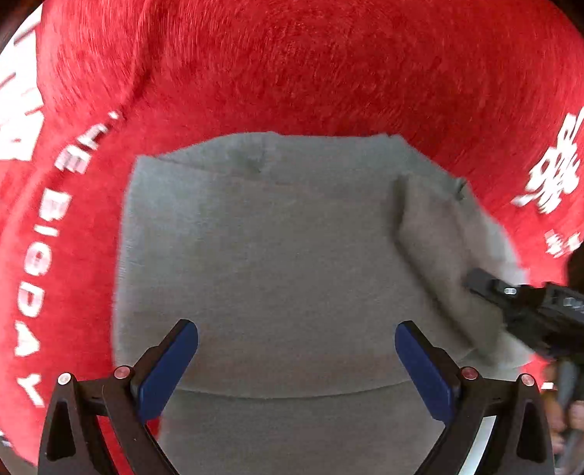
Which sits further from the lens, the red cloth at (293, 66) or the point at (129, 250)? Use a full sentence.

Between the red cloth at (293, 66) and the point at (129, 250), the one that lies farther from the camera is the red cloth at (293, 66).

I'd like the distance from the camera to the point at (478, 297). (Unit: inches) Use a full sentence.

The camera is separated from the point at (478, 297) by 6 inches.

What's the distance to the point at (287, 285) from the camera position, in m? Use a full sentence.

Seen from the camera, the point at (287, 285) lies at a depth of 0.14 metres.

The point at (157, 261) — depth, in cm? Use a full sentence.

The camera sees the point at (157, 261) at a depth of 12 centimetres.

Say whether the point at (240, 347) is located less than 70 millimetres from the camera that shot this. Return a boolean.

false

